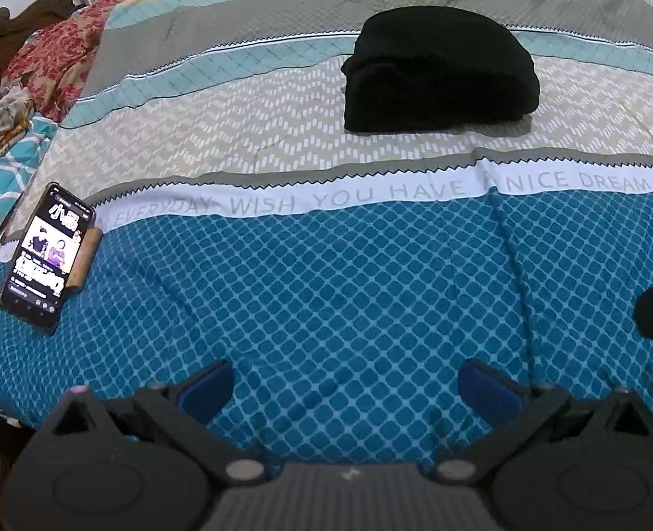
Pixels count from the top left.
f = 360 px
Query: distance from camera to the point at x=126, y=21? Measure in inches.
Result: about 23.7 inches
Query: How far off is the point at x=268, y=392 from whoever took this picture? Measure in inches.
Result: about 8.0 inches
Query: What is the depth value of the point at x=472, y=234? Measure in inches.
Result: about 9.7 inches
